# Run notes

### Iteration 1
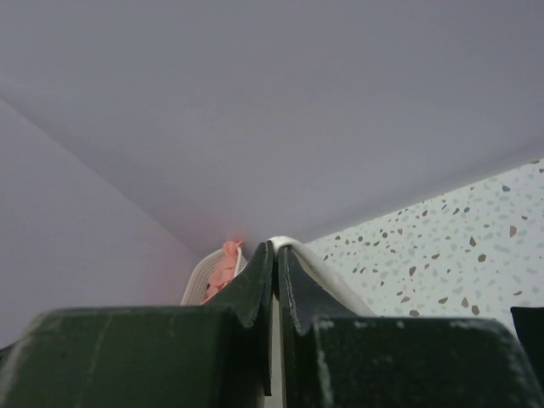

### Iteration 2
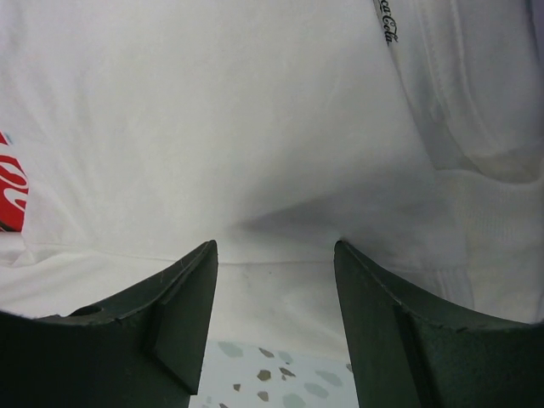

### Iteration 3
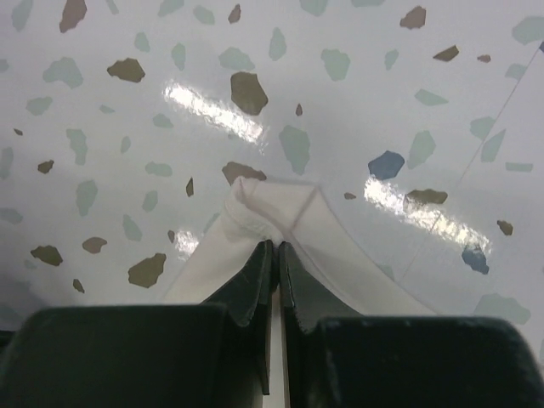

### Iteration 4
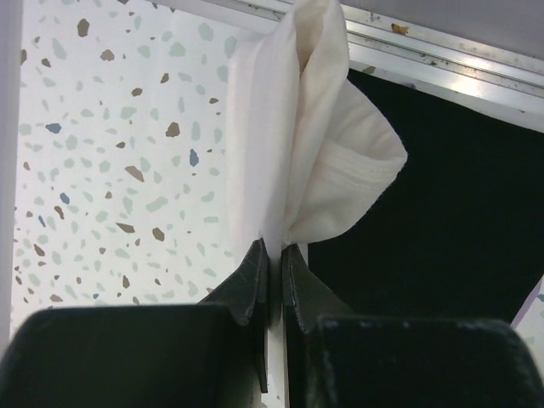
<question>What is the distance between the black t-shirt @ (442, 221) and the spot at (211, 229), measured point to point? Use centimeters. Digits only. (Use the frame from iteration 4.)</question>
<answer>25</answer>
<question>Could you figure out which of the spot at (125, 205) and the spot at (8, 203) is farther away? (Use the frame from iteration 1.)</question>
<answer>spot at (125, 205)</answer>
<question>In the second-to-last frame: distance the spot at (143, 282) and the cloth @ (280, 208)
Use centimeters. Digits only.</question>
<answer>8</answer>
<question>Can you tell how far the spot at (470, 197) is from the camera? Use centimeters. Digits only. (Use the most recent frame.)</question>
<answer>29</answer>
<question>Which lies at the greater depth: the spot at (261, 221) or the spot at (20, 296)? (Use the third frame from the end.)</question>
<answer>spot at (20, 296)</answer>
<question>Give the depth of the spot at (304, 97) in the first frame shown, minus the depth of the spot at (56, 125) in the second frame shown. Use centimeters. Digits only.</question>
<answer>55</answer>
